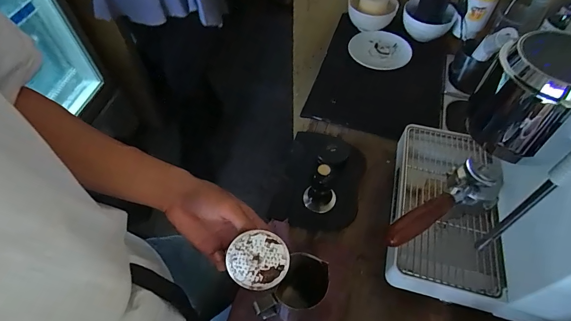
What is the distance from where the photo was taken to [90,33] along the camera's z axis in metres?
1.271

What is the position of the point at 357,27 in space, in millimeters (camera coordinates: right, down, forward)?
(196, -362, 897)

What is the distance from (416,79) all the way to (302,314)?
2.547 ft

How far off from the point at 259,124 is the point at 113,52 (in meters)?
0.678

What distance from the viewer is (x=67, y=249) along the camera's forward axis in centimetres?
24.1

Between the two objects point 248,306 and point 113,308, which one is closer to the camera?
point 113,308

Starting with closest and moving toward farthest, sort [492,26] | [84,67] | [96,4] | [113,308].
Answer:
[113,308], [492,26], [96,4], [84,67]

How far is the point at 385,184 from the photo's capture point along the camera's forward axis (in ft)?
2.054

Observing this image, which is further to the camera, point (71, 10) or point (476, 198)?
point (71, 10)

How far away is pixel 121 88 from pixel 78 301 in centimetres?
138.7

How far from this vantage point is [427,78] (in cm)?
97.4

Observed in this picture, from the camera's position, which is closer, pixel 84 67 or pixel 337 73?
pixel 337 73

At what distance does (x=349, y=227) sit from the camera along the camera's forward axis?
1.826ft

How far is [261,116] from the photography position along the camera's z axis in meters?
1.585

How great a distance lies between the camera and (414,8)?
935mm

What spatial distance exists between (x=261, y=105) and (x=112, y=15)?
2.440 feet

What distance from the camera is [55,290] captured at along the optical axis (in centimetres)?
23.5

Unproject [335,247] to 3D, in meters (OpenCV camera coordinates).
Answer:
(0.081, 0.141, 0.534)

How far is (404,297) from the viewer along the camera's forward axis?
1.600 ft

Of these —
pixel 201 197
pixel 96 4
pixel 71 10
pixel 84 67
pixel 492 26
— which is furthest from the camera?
pixel 84 67

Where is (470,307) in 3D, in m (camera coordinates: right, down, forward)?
(0.256, 0.205, 0.458)

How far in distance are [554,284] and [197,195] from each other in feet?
1.309

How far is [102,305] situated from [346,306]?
0.335 metres
